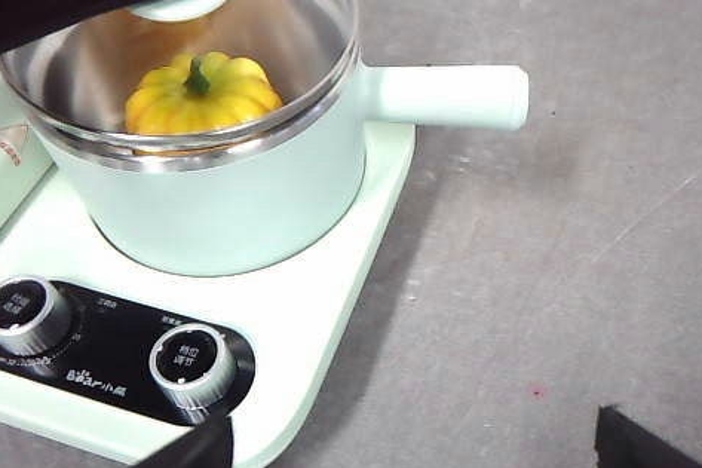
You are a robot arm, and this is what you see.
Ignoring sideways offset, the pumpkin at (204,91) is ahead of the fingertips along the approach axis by 24 centimetres.
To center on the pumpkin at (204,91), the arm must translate left.
